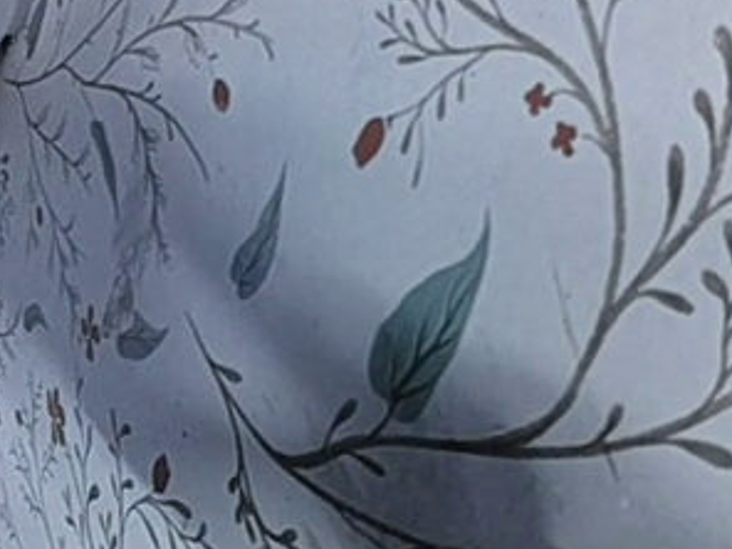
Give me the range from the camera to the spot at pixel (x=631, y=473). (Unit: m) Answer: The spot at pixel (x=631, y=473) sits about 0.086 m away.
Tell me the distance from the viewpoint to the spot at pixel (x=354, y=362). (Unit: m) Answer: 0.126 m, roughly.
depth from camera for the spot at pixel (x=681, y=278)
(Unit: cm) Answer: Its depth is about 8.2 cm.
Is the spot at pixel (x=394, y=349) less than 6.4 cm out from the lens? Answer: Nope
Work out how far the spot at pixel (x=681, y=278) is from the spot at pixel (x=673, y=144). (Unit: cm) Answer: Close to 1.4 cm.
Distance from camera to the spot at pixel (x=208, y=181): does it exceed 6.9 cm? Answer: Yep
